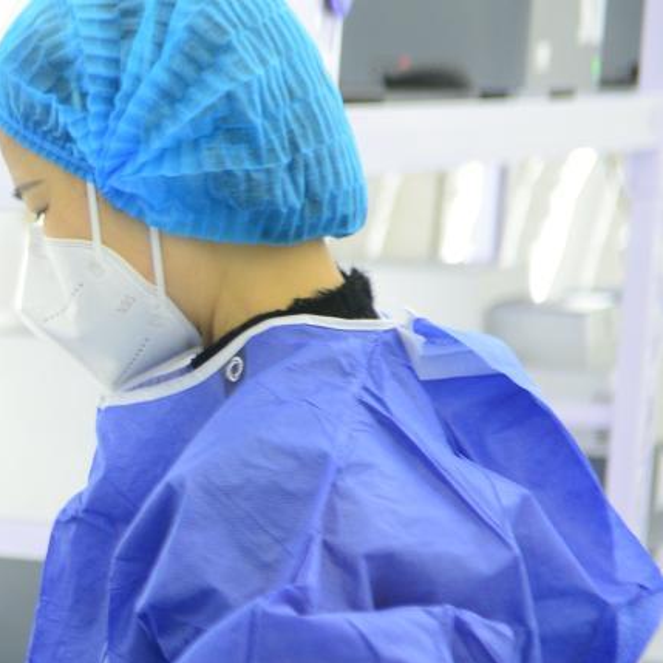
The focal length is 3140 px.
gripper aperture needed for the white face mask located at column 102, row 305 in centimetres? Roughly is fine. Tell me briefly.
11cm or so.
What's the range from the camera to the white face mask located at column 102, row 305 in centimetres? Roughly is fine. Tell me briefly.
223cm.
